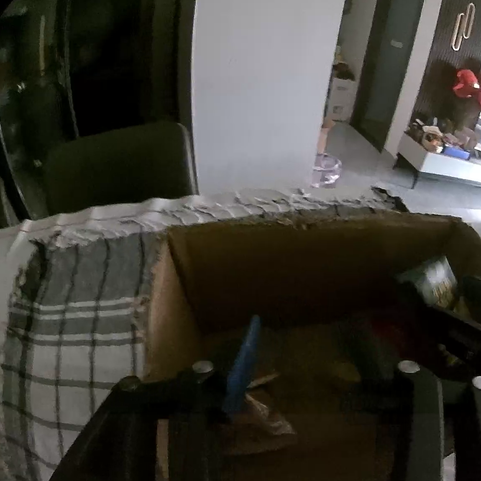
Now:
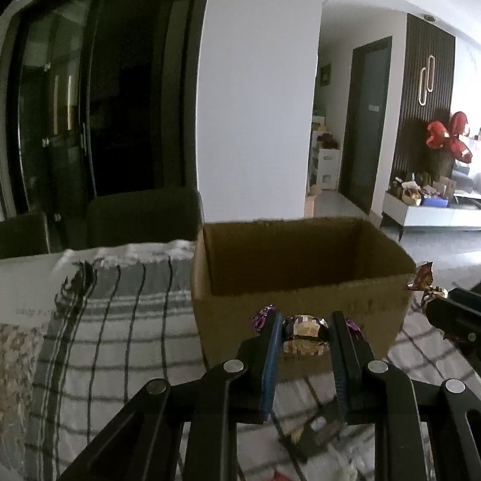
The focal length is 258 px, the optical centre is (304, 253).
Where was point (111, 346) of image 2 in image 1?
[71, 389]
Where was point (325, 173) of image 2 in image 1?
[337, 104]
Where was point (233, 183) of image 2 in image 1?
[236, 111]
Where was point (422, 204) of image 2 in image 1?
[442, 153]
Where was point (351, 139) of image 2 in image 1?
[369, 73]
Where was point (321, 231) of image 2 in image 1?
[399, 238]
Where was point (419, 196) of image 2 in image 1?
[440, 143]
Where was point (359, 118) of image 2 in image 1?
[381, 52]
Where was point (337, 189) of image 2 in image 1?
[348, 121]
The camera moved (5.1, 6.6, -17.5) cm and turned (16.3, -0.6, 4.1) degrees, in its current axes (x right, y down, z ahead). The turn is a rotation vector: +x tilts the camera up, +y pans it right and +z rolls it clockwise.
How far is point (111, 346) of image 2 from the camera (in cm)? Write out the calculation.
Same point in image 1: (71, 389)
Lens distortion: too large to triangulate
Depth by eye: about 28.5 cm
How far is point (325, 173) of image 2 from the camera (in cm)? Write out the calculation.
Same point in image 1: (337, 104)
Lens distortion: too large to triangulate
Depth by eye: about 345.7 cm
